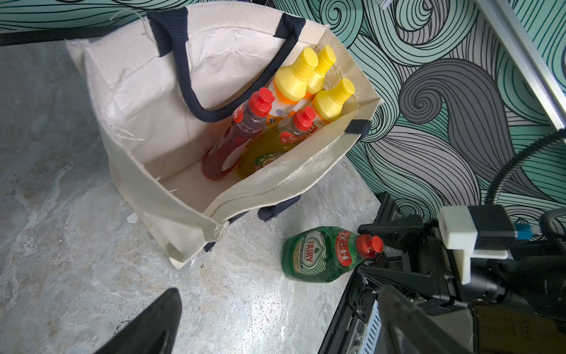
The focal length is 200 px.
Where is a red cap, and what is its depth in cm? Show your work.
Position in the image: (262, 97)
Endpoints: (253, 113), (269, 90)
Size in pixels = sqrt((269 - 253)^2 + (113 - 90)^2) = 28 px
Real size: about 3.6 cm
Depth = focal length * real size / size in pixels = 200 * 3.6 / 28 = 25.7 cm
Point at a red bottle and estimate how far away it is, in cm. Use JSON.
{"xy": [221, 159], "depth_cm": 33.3}
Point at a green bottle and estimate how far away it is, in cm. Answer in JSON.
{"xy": [325, 251], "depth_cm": 32.9}
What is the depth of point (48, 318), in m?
0.233
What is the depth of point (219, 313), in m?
0.324
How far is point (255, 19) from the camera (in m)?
0.240
